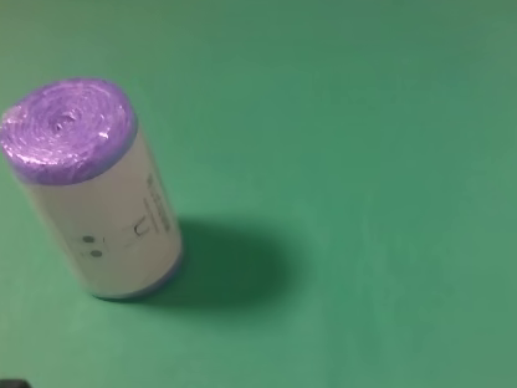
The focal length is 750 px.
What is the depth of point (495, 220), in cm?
45.1
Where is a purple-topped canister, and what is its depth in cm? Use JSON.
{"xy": [72, 143], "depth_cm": 34.9}
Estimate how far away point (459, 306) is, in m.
0.414
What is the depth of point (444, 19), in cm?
58.3
